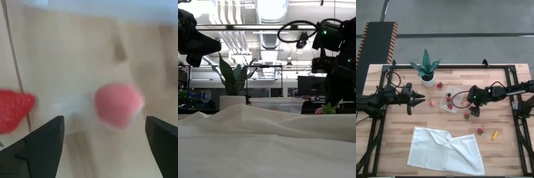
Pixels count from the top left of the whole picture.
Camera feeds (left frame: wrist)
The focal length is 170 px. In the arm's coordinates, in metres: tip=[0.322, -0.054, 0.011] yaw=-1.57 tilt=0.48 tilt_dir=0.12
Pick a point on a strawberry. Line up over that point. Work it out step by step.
Strawberry: at (4, 110)
Spot straight below the gripper: (109, 122)
Error right in the image ≈ -0.066 m
Error up in the image ≈ 0.008 m
Image right, in the arm's axes = (cos(yaw), sin(yaw)) = (cos(-1.57), sin(-1.57)) = (0.001, -1.000)
Image up, in the arm's axes = (-sin(yaw), cos(yaw)) = (1.000, 0.001)
Move = error right · image right + error up · image up = -0.066 · (0.001, -1.000) + 0.008 · (1.000, 0.001) = (0.008, 0.066) m
Target = tip + move = (0.322, -0.054) + (0.008, 0.066) = (0.330, 0.012) m
Distance to move = √(0.008² + 0.066²) = 0.066 m
Lined up before moving (within 0.02 m)? 0.066 ≥ 0.02, so no
